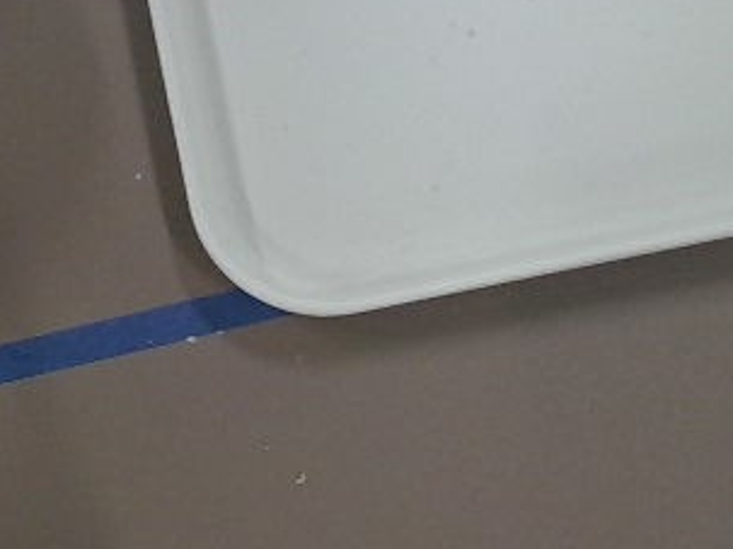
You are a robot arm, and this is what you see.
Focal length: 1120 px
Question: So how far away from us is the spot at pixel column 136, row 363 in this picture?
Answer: Roughly 11.1 in from the viewpoint.

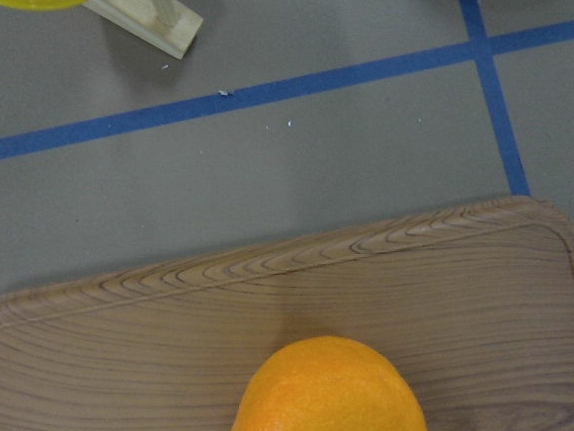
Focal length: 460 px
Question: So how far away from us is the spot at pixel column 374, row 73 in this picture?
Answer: Roughly 9.1 in from the viewpoint.

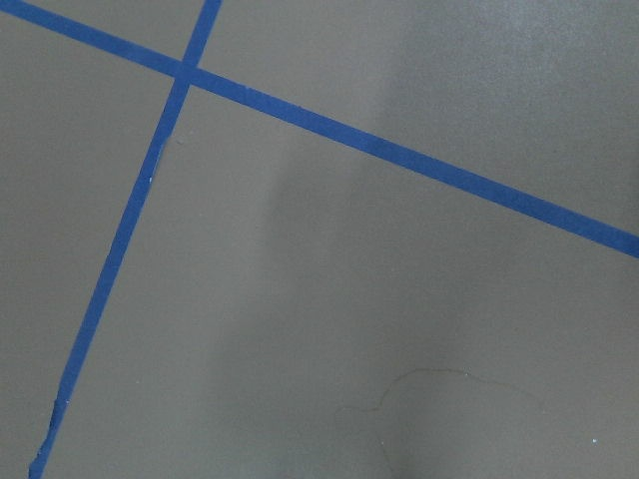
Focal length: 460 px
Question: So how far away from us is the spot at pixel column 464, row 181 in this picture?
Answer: Roughly 9.4 in from the viewpoint.

